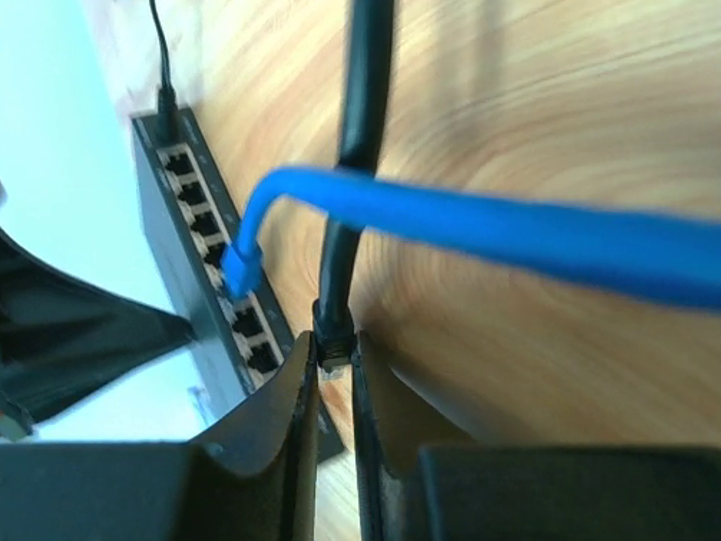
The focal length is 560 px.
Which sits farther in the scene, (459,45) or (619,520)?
(459,45)

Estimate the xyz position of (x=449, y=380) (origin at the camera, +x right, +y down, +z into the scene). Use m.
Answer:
(0.019, 0.023, 0.118)

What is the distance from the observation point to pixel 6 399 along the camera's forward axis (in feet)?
0.721

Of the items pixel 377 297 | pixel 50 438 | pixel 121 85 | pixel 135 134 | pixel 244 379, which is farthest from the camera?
pixel 50 438

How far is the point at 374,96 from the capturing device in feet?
0.304

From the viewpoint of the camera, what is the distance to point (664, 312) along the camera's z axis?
6.8cm

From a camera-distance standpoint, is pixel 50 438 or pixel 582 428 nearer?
pixel 582 428

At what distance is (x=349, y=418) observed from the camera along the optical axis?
181 millimetres

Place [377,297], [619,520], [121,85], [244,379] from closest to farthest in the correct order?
[619,520], [377,297], [244,379], [121,85]

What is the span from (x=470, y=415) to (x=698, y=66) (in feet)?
0.254

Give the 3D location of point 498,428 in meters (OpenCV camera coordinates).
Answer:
(0.026, 0.030, 0.107)

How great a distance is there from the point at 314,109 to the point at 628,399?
0.094 m

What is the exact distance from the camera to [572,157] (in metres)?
0.073

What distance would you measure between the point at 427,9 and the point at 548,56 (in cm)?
2.6

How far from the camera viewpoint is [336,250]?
120mm

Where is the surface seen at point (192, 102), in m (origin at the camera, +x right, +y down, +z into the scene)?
(-0.071, -0.070, 0.231)

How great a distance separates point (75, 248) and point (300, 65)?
0.434 metres

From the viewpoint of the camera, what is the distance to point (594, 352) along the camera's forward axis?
8.0 centimetres

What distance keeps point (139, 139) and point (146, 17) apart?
0.253 ft

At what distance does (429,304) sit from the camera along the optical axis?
0.379ft

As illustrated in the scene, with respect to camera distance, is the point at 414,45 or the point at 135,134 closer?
the point at 414,45

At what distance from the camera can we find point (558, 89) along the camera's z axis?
0.072 meters

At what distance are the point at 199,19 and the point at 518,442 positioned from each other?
17.0cm
